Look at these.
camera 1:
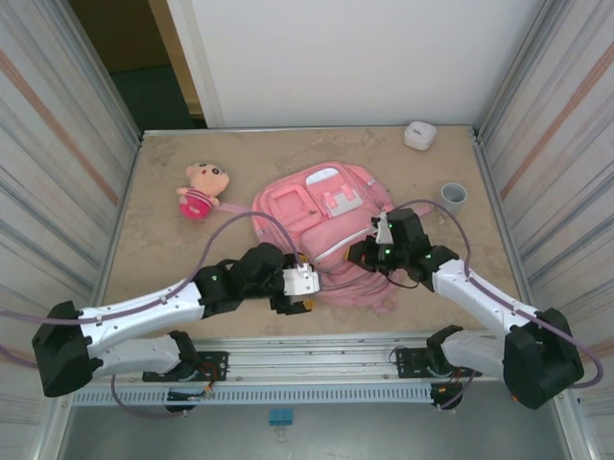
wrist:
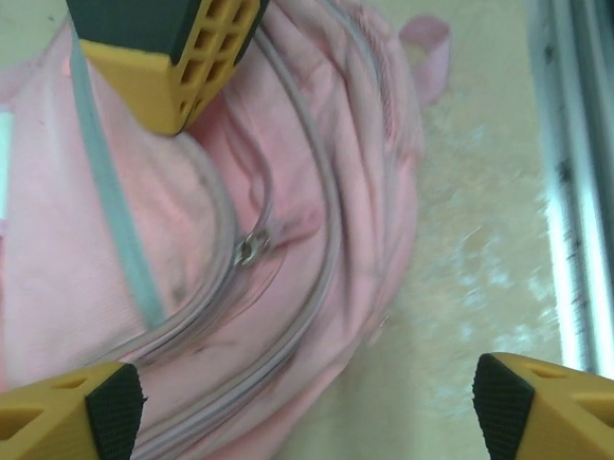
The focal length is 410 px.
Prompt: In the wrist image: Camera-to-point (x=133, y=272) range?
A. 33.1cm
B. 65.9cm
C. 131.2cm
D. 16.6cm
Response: D. 16.6cm

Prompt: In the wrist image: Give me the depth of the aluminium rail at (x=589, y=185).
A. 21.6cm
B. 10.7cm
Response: A. 21.6cm

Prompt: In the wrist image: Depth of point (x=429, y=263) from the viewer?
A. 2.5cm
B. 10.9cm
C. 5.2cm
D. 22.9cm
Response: D. 22.9cm

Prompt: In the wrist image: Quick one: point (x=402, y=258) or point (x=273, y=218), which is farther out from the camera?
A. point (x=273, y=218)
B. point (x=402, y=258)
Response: B. point (x=402, y=258)

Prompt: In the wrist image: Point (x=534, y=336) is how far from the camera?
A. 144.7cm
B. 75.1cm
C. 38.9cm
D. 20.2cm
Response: D. 20.2cm

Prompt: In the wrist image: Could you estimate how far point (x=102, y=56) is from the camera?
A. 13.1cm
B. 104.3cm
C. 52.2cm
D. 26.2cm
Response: A. 13.1cm

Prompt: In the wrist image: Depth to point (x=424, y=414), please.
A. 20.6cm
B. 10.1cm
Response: A. 20.6cm

